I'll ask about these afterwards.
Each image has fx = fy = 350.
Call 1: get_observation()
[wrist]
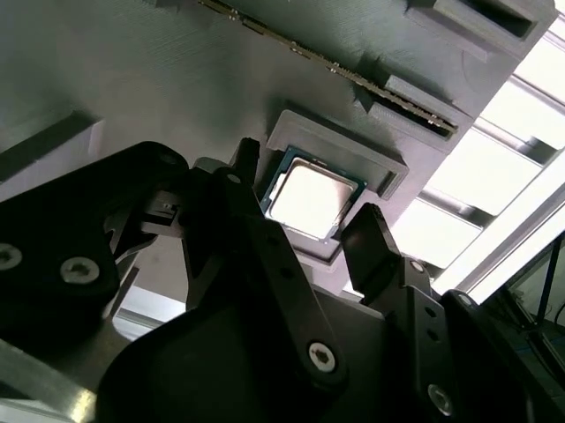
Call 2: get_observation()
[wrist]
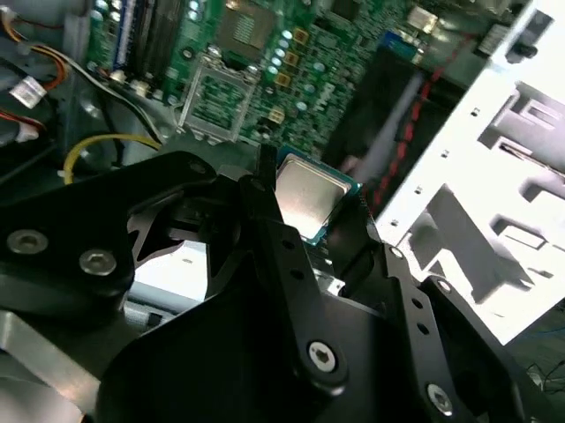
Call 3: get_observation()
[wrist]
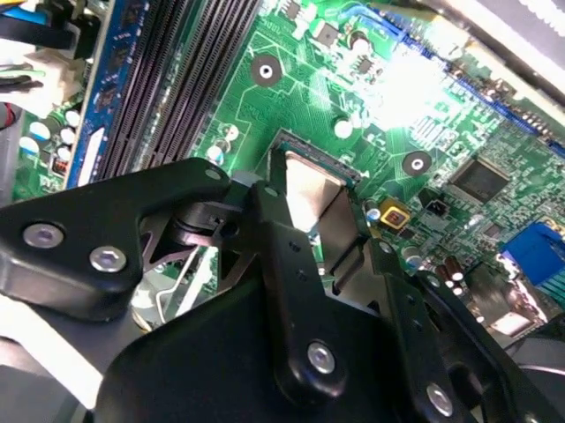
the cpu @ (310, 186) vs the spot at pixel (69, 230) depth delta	86 mm
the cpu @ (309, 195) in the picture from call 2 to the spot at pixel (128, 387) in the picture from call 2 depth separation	96 mm
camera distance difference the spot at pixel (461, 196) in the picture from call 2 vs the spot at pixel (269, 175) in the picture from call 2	241 mm
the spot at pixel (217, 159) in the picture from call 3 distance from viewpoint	152 mm
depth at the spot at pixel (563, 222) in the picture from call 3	164 mm
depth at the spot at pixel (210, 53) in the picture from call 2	292 mm
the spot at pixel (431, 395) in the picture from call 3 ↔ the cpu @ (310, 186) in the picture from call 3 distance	98 mm
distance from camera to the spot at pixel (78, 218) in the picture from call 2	72 mm
